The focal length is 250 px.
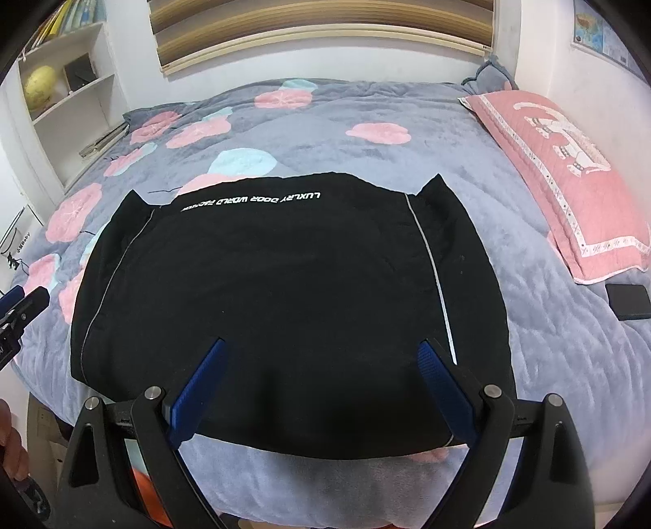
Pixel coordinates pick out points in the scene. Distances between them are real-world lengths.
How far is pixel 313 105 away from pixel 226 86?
47.5 centimetres

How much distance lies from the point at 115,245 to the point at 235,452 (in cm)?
31.3

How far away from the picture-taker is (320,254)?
0.693ft

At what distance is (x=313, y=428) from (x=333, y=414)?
17mm

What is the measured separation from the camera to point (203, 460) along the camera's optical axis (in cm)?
16.6

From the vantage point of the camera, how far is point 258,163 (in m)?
0.483

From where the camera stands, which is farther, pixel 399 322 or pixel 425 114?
pixel 425 114

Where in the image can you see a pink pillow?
(557, 170)

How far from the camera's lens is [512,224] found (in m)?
0.327

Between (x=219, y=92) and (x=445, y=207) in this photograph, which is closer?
(x=445, y=207)

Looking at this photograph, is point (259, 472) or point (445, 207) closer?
point (259, 472)

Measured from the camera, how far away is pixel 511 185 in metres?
0.389

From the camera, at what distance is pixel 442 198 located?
0.264m

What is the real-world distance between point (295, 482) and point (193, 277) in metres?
0.205

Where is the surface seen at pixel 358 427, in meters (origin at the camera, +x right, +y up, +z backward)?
(0.024, -0.107, -0.145)

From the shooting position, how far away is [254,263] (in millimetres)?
208

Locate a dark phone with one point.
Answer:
(629, 301)

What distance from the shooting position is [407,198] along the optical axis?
0.287 metres

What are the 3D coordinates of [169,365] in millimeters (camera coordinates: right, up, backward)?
(-129, -80, -169)
